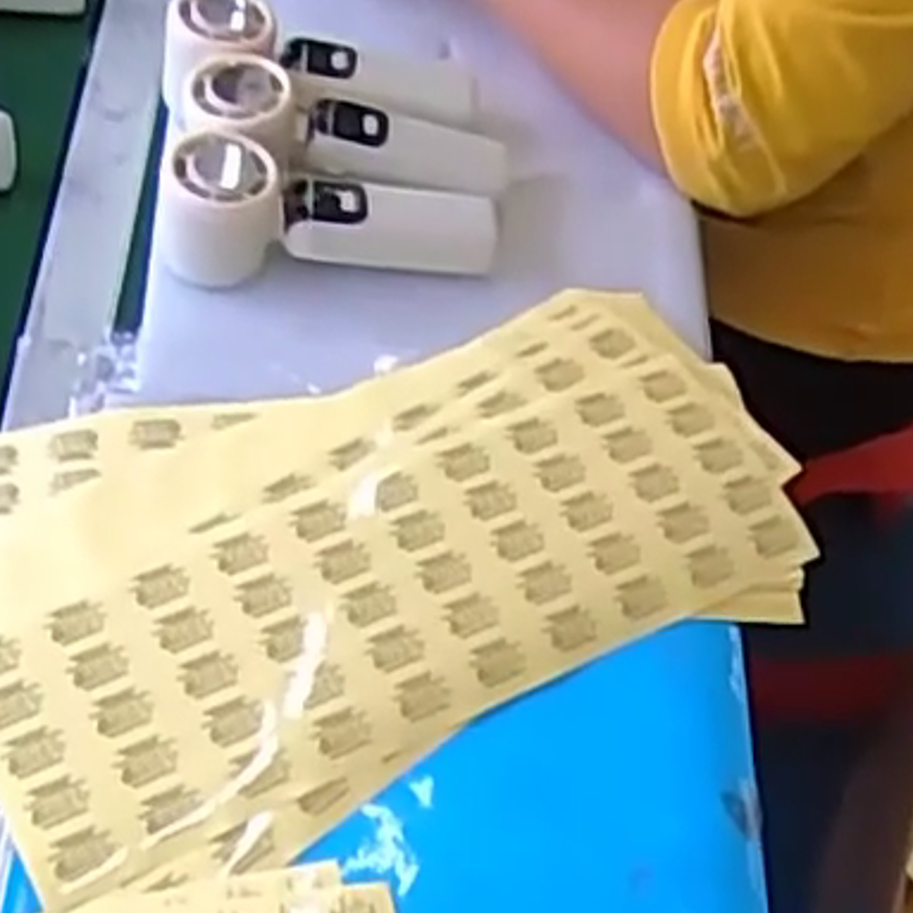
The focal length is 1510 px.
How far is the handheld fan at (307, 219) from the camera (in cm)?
73.4
